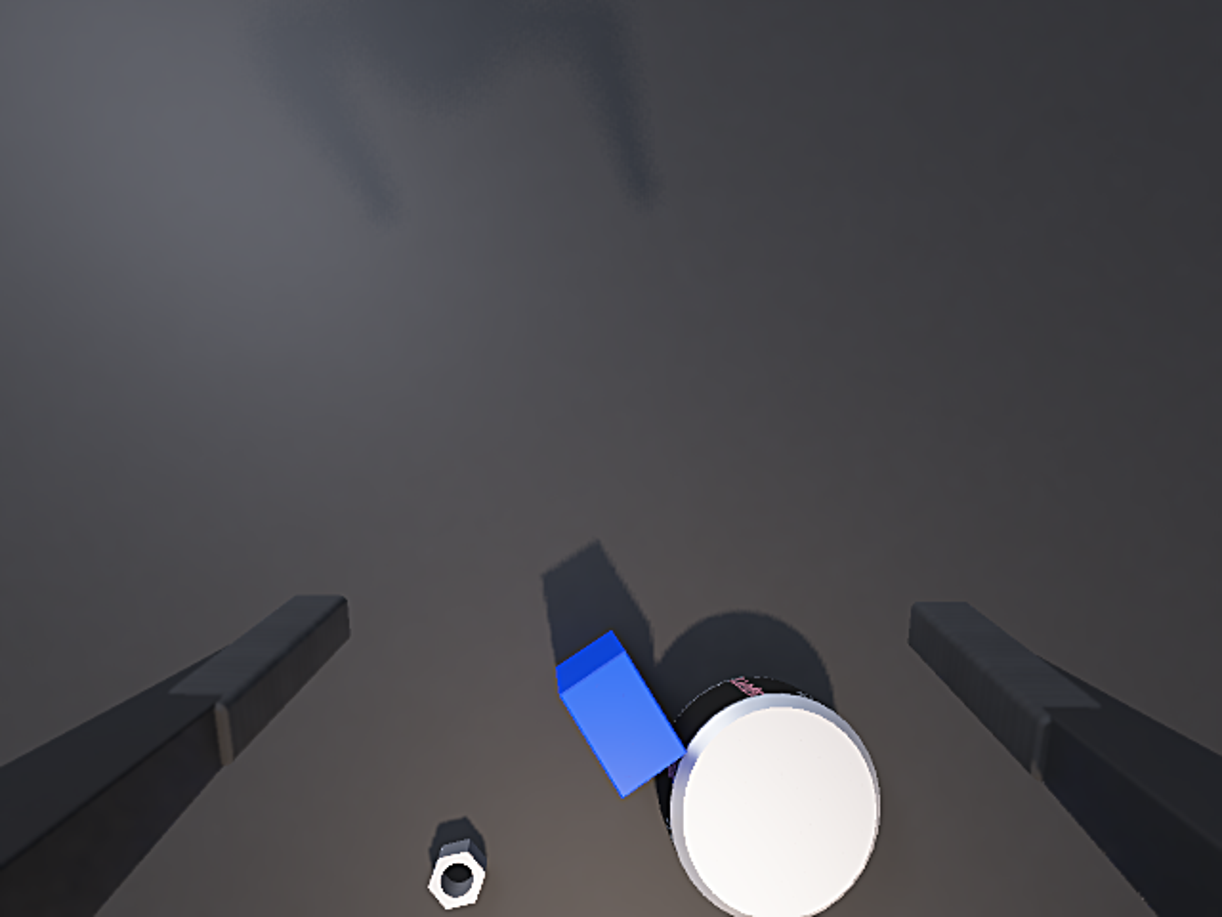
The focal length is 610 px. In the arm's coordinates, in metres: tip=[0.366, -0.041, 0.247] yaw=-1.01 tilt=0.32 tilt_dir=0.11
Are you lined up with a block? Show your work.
Block: at (617, 713)
Going straight down, the gripper lands at: (573, 560)
Error right in the picture ≈ 0.015 m
Error up in the picture ≈ -0.052 m
Picture right, in the arm's axes = (cos(yaw), sin(yaw)) = (cos(-1.01), sin(-1.01)) = (0.532, -0.847)
Picture up, in the arm's axes = (-sin(yaw), cos(yaw)) = (0.847, 0.532)
Move = error right × picture right + error up × picture up = 0.015 × (0.532, -0.847) + (-0.052) × (0.847, 0.532) = (-0.036, -0.040) m
Goal = tip + move = (0.366, -0.041) + (-0.036, -0.040) = (0.330, -0.081) m
Distance to move = √((-0.036)² + (-0.040)²) = 0.054 m
Lined up (within 0.02 m)? 0.054 ≥ 0.02, so no
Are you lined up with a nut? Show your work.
Nut: at (453, 889)
Going straight down, the gripper lands at: (573, 560)
Error right in the picture ≈ -0.046 m
Error up in the picture ≈ -0.129 m
Picture right, in the arm's axes = (cos(yaw), sin(yaw)) = (cos(-1.01), sin(-1.01)) = (0.532, -0.847)
Picture up, in the arm's axes = (-sin(yaw), cos(yaw)) = (0.847, 0.532)
Move = error right × picture right + error up × picture up = -0.046 × (0.532, -0.847) + (-0.129) × (0.847, 0.532) = (-0.134, -0.030) m
Goal = tip + move = (0.366, -0.041) + (-0.134, -0.030) = (0.232, -0.071) m
Distance to move = √((-0.134)² + (-0.030)²) = 0.137 m
Lined up (within 0.02 m)? 0.137 ≥ 0.02, so no
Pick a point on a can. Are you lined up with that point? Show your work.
Can: at (768, 799)
Going straight down, the gripper lands at: (573, 560)
Error right in the picture ≈ 0.074 m
Error up in the picture ≈ -0.088 m
Picture right, in the arm's axes = (cos(yaw), sin(yaw)) = (cos(-1.01), sin(-1.01)) = (0.532, -0.847)
Picture up, in the arm's axes = (-sin(yaw), cos(yaw)) = (0.847, 0.532)
Move = error right × picture right + error up × picture up = 0.074 × (0.532, -0.847) + (-0.088) × (0.847, 0.532) = (-0.035, -0.109) m
Goal = tip + move = (0.366, -0.041) + (-0.035, -0.109) = (0.331, -0.150) m
Distance to move = √((-0.035)² + (-0.109)²) = 0.114 m
Lined up (within 0.02 m)? 0.114 ≥ 0.02, so no
